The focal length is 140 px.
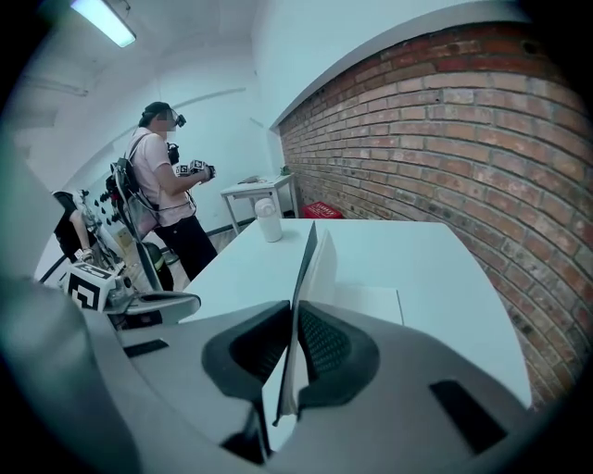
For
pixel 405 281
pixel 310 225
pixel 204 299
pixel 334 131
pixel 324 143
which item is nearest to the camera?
pixel 405 281

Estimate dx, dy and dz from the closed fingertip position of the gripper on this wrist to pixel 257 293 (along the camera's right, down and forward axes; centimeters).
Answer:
(-8.1, 8.1, 18.9)

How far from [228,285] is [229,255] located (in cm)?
13.2

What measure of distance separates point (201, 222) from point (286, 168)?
165.8 cm

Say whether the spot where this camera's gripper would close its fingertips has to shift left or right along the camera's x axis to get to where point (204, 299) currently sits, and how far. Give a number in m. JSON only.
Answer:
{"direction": "left", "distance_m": 0.220}

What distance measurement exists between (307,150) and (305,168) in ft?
0.710

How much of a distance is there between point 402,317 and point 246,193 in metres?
1.617

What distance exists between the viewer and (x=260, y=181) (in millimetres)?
1536

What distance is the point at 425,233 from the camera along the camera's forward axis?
1.174 ft

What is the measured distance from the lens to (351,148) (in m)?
0.730

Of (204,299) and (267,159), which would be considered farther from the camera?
(267,159)

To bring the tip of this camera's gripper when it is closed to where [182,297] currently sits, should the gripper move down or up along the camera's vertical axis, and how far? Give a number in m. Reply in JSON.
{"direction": "down", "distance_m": 0.037}

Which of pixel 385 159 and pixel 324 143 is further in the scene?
pixel 324 143

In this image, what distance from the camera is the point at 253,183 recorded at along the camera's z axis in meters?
1.555

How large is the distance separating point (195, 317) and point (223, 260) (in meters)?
0.195

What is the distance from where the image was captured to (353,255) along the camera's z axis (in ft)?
1.141

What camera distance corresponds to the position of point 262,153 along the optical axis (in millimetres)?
1939

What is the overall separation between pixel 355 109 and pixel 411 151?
40.3 centimetres

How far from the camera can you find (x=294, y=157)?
5.318ft

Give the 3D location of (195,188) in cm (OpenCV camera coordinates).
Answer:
(-154.1, -70.1, 182.7)

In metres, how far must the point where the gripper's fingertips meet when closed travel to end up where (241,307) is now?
0.221

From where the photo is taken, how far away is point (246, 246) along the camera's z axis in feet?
1.511

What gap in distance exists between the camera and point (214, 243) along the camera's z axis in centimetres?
198.7

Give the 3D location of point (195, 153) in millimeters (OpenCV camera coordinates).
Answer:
(-1462, -1180, 1615)

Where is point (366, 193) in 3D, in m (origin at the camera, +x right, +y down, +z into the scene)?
(0.414, -0.234, 0.752)

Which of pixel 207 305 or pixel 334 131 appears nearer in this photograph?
pixel 207 305

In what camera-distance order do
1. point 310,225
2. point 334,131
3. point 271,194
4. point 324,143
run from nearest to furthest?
point 310,225, point 334,131, point 324,143, point 271,194
